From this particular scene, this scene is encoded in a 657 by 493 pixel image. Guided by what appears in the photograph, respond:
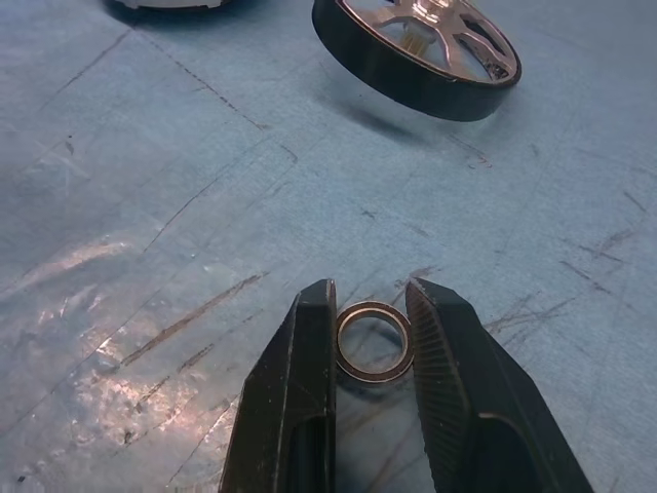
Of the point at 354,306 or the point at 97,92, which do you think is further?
the point at 97,92

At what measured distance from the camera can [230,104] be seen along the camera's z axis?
158mm

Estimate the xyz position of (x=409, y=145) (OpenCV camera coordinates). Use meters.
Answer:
(0.032, -0.038, 0.151)

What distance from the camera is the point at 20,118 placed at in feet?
0.481

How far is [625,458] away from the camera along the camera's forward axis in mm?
95

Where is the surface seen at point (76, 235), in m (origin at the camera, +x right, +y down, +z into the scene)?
(-0.074, -0.003, 0.120)

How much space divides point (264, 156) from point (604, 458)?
0.129 metres

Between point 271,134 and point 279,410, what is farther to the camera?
point 271,134

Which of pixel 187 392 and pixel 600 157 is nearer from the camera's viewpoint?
pixel 187 392

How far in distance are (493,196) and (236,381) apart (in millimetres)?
103

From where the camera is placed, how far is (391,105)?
0.540 ft

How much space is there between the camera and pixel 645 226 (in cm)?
13.7

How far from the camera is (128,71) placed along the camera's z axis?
166 mm

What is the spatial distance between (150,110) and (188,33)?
0.183 ft

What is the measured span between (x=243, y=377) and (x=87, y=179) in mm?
86

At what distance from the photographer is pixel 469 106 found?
0.143 m

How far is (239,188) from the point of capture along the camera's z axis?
134mm
